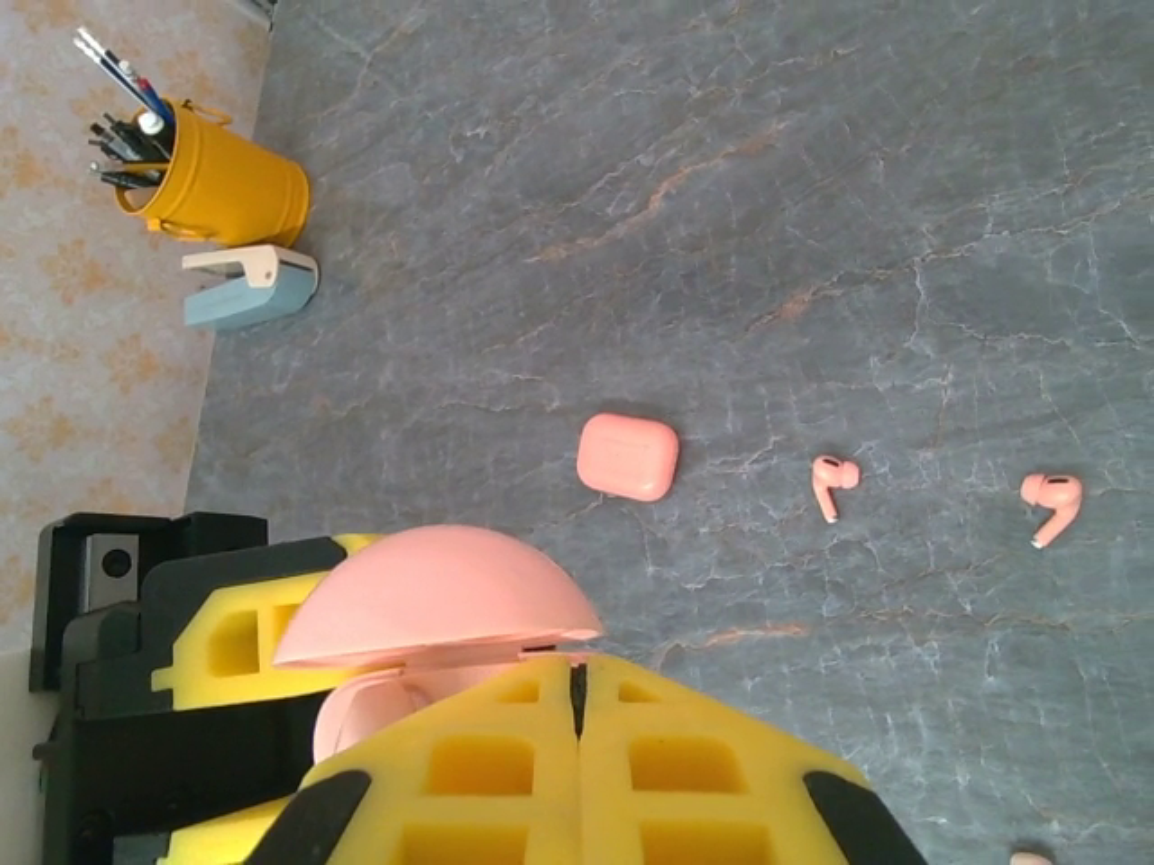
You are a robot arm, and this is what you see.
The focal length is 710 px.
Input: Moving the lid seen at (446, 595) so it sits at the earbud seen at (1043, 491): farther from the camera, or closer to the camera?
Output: farther
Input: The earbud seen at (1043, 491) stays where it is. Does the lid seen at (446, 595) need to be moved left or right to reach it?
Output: right
